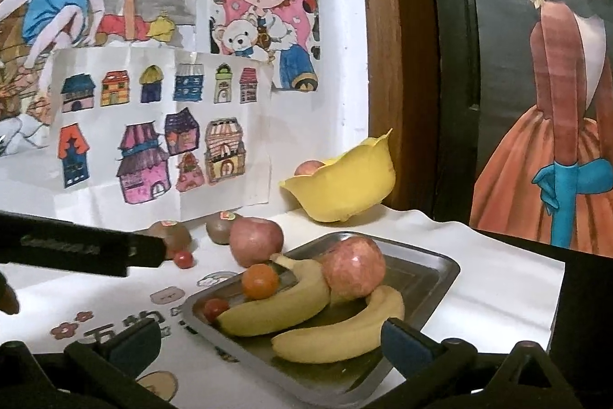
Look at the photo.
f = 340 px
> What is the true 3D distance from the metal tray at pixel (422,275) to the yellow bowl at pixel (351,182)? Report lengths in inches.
7.0 in
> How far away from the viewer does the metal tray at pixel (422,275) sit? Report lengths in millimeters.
397 mm
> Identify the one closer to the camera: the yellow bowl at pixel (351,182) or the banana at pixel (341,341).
The banana
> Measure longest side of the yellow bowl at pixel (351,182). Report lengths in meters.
0.166 m
